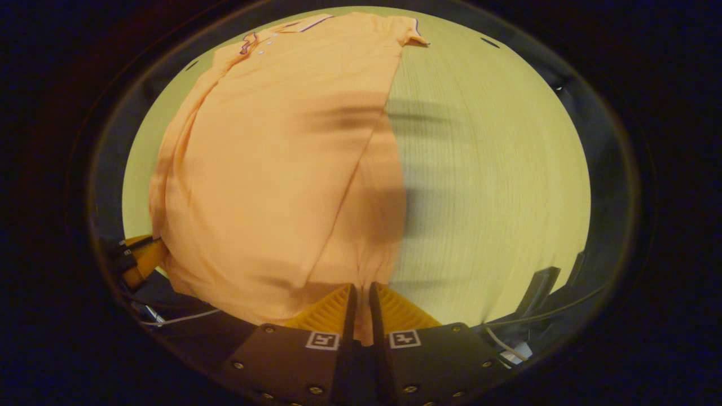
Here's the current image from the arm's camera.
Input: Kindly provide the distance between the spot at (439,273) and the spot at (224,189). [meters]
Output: 0.204
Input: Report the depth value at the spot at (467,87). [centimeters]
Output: 12.8
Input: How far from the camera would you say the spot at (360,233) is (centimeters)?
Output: 13.0
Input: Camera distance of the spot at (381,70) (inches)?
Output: 5.0
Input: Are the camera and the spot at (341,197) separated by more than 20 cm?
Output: No
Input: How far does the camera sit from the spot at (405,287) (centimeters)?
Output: 13.1
